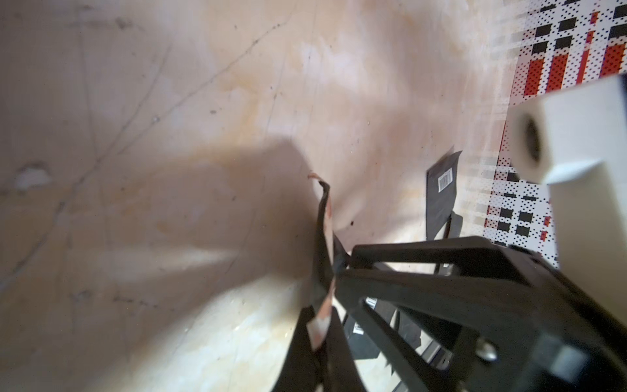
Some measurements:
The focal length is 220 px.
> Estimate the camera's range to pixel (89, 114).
Approx. 63 mm
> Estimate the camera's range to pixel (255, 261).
Approx. 108 mm
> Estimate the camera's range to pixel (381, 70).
Approx. 149 mm
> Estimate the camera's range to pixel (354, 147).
Approx. 144 mm
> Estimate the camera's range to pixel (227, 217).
Approx. 95 mm
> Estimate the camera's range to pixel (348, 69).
Approx. 128 mm
